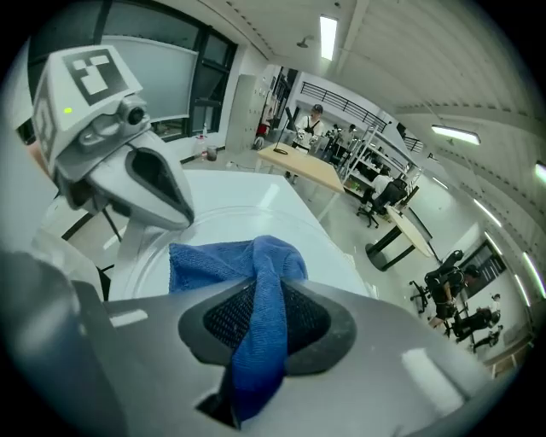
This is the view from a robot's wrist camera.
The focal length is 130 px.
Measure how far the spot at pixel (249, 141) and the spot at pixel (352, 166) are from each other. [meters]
2.73
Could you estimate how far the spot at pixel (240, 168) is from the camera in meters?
2.39
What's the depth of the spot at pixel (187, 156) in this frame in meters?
2.07
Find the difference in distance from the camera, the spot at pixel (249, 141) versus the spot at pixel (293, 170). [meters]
1.79
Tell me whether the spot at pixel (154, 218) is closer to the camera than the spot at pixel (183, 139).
Yes.
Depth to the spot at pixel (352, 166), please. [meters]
2.82
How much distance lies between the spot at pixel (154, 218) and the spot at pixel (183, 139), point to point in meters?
2.72
